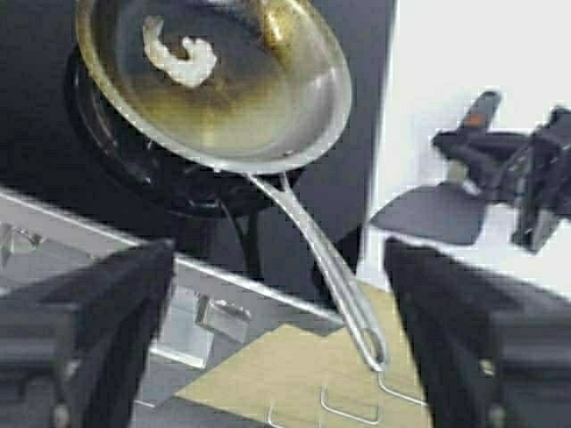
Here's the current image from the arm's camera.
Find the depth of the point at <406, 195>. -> I'd estimate 483 millimeters.
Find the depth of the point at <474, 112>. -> I'd estimate 527 millimeters.
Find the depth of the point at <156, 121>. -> I'd estimate 421 millimeters.
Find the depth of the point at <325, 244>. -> I'd estimate 386 millimeters.
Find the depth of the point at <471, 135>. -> I'd estimate 497 millimeters.
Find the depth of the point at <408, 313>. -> I'd estimate 112 millimeters.
